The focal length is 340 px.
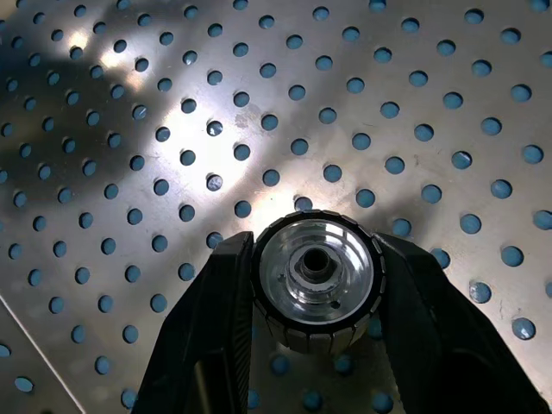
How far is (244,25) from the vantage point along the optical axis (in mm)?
141

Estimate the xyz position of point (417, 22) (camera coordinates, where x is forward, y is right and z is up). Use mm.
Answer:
(131, 58, 73)

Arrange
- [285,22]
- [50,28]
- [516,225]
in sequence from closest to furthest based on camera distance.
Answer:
[516,225] → [285,22] → [50,28]

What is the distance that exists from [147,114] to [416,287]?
12.4 centimetres

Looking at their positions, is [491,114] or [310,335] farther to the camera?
[491,114]

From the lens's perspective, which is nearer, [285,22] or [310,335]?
[310,335]

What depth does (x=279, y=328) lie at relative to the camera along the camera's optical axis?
0.086 m

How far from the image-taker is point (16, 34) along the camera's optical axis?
0.165 m

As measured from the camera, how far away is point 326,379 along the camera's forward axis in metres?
0.113

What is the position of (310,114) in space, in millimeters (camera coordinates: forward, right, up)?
(130, 15, 36)

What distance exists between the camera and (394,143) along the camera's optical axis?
12.3 cm

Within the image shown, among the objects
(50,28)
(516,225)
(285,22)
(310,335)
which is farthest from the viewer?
(50,28)

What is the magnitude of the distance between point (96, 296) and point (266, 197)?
0.076 metres

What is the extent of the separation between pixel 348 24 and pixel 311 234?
94mm

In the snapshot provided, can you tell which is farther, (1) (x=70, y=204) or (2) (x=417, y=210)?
(1) (x=70, y=204)

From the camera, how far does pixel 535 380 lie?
10.4 cm

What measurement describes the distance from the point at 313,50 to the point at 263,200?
6.4 cm

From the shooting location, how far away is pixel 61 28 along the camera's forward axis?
0.160 meters

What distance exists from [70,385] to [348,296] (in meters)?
0.113

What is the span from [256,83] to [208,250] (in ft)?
0.227

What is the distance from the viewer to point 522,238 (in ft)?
0.365

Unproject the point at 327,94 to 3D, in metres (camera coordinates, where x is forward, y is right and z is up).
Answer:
(0.131, 0.022, 0.044)

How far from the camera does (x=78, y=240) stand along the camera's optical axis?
13.5cm
